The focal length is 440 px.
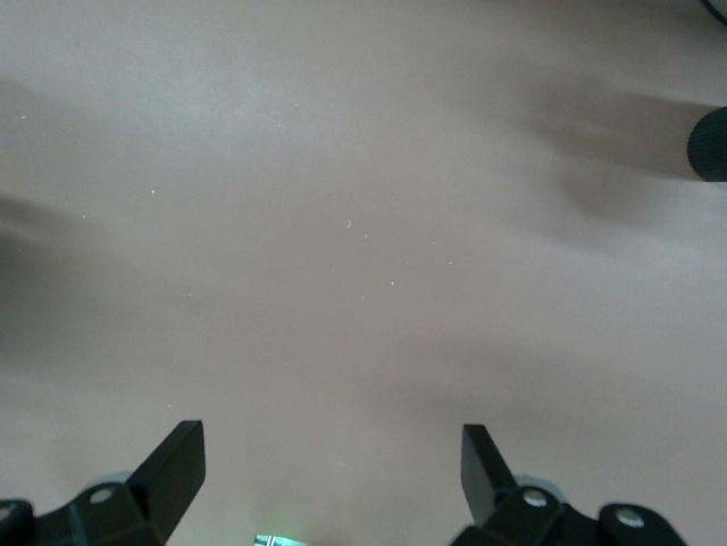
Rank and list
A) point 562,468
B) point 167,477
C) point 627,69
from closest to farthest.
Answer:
point 167,477 → point 627,69 → point 562,468

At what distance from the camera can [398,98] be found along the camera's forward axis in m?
0.57

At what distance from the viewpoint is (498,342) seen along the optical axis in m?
0.62

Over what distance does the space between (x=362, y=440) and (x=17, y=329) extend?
52.0 cm

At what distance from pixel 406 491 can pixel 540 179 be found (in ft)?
1.61

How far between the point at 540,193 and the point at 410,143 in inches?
7.33

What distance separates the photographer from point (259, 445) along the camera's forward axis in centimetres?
64.9

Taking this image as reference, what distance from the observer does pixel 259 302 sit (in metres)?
0.61

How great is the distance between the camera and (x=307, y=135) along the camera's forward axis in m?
0.58

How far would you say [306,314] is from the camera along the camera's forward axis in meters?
0.62

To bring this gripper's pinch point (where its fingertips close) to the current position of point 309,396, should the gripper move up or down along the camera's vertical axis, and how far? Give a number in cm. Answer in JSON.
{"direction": "down", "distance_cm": 11.6}

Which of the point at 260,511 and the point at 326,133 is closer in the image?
the point at 326,133

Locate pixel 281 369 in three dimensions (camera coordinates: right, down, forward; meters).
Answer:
(-0.122, 0.135, 0.629)

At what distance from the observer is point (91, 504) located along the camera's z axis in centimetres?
10.1

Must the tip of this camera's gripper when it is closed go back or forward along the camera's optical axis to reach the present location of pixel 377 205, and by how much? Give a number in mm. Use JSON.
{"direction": "forward", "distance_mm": 427}

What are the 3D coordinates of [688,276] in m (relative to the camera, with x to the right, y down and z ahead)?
(0.447, 0.003, 0.604)

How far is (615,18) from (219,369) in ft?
2.30

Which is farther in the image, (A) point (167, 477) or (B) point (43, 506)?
(B) point (43, 506)

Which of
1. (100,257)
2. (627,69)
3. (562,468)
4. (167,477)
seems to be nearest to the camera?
(167,477)

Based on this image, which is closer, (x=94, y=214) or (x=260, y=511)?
(x=94, y=214)

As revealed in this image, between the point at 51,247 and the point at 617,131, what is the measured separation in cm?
78.0

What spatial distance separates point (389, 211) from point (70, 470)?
613 mm

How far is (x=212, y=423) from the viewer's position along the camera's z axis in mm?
644

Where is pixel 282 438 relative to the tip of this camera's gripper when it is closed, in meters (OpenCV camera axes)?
(-0.113, 0.182, 0.483)

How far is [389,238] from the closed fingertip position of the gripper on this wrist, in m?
0.45

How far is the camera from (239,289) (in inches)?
24.03

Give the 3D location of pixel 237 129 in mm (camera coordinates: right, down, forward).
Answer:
(-169, -191, 575)
